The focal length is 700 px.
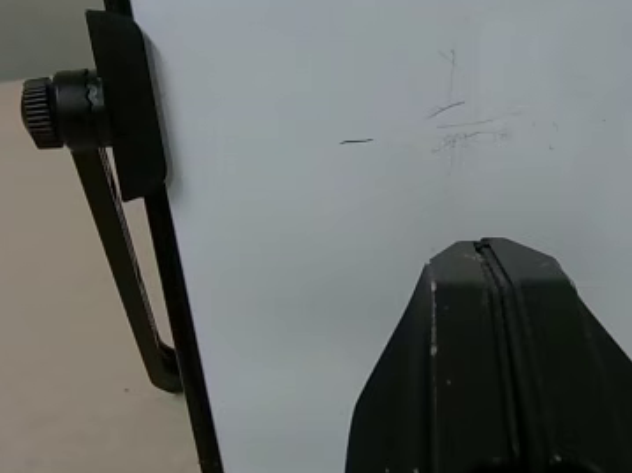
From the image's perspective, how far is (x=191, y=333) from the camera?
0.444ft

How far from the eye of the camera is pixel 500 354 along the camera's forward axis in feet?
0.216

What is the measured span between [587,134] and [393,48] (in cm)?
4.4

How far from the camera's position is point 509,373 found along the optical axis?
6.4 cm

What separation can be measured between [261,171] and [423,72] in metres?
0.035

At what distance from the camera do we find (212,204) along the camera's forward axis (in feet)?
0.427

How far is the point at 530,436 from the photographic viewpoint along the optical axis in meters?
0.058

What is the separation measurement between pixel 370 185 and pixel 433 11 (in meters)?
0.035

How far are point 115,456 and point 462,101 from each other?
0.126 meters

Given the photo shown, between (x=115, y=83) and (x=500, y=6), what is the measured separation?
0.233 feet

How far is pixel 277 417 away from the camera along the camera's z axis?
5.58 inches

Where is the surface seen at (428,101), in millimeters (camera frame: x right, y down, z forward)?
(21, -26, 129)

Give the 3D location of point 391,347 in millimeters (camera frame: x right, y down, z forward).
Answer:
(8, 12, 75)

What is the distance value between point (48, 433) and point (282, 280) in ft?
0.323

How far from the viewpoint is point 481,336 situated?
68mm

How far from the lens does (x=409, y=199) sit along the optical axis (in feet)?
0.438

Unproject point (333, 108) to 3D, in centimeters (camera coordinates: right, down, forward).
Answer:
(0.3, -2.4, 12.8)

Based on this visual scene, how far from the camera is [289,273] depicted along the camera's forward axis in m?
0.135
